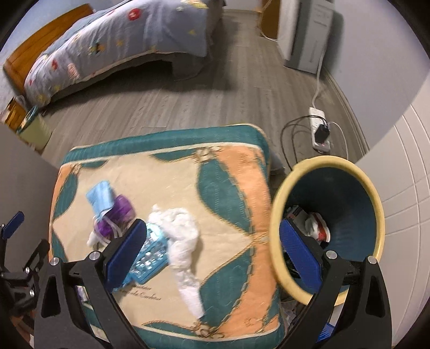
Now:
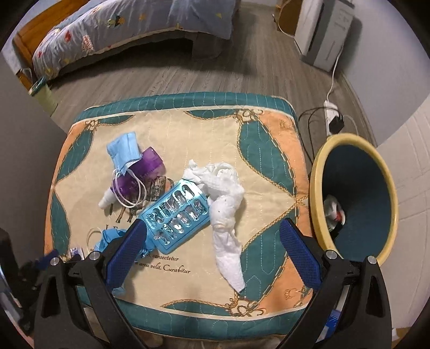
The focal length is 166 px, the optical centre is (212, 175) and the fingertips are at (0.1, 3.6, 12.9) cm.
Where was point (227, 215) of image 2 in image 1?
[180, 258]
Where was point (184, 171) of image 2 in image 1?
[149, 216]
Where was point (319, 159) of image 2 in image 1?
[282, 191]
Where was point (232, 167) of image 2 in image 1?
[188, 212]
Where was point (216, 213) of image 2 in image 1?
[171, 257]
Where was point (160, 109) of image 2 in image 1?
[129, 153]
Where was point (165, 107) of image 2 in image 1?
[133, 151]
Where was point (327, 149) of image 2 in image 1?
[292, 179]
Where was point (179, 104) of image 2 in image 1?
[144, 147]
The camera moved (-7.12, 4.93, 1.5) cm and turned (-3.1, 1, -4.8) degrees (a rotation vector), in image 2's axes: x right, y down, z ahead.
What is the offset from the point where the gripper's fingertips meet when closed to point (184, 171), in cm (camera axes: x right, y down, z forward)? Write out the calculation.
In image 1: (149, 216)
Lens distortion: too large to triangulate
Depth by eye: about 23.4 cm
Right of the camera = (x - centre x) * depth / focal length = (184 - 212) * 23.4 / 166 = -3.9 cm
Down from the camera = (y - centre y) * depth / focal length = (171 - 175) * 23.4 / 166 = -0.6 cm
From the fingertips = (right, down, depth) - fingertips = (-3.9, -0.6, 23.4) - (0.1, 3.6, 12.9) = (-4.0, -4.2, 10.5) cm
If I closed now, would that point be between the fingertips? no
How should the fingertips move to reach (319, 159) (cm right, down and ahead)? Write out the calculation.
In image 1: (282, 191)
Lens distortion: too large to triangulate
Depth by eye: about 21.1 cm
Right of the camera: about 16.0 cm
Down from the camera: about -2.5 cm
From the fingertips = (right, down, depth) - fingertips = (16.0, -2.5, 21.1) - (0.1, 3.6, 12.9) = (15.9, -6.1, 8.2) cm
If I closed now, would that point be between the fingertips? no
